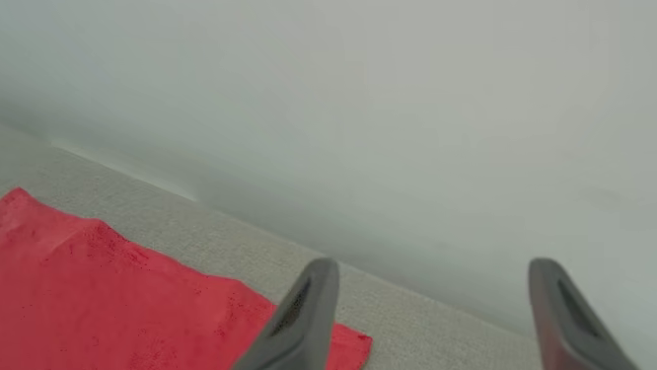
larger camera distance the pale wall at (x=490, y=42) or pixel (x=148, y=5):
pixel (x=148, y=5)
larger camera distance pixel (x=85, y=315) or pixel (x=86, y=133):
pixel (x=86, y=133)
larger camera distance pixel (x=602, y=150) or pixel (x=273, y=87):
pixel (x=273, y=87)
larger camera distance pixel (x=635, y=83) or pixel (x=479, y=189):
pixel (x=479, y=189)
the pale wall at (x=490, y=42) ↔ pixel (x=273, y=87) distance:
25.2 cm
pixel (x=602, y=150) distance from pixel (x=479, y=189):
13.7 cm
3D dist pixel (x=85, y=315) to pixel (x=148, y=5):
36.5 cm
